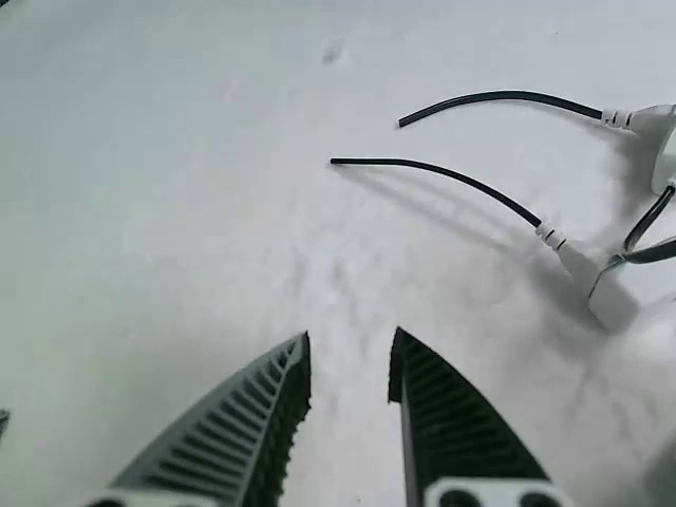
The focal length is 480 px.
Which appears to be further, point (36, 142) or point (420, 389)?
point (36, 142)

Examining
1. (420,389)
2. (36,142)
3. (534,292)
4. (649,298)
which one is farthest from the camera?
(36,142)

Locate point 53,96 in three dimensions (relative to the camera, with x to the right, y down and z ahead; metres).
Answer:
(-0.172, -0.094, 0.301)

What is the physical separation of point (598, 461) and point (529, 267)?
7.7cm

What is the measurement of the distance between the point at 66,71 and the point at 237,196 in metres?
0.17

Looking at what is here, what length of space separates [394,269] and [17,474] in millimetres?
175

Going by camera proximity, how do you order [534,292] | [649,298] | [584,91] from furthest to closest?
[584,91]
[534,292]
[649,298]

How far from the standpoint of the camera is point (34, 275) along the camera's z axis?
0.777 ft

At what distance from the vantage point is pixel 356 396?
0.19 meters

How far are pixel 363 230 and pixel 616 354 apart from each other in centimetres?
11.3

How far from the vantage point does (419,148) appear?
24.6cm

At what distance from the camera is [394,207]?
0.757 ft

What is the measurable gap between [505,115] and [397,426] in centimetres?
16.4

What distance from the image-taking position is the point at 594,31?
0.879ft

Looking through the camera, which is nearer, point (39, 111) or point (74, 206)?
point (74, 206)

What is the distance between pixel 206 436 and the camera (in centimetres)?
8.8

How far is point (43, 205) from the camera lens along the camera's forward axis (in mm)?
258

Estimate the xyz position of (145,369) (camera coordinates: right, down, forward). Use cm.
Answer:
(-7.8, 5.2, 20.6)

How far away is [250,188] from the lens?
0.25m

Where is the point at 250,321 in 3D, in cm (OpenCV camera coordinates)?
(-3.4, 3.2, 21.1)

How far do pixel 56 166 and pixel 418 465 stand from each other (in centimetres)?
26.6

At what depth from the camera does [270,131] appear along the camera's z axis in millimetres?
265

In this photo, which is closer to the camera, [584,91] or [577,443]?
[577,443]
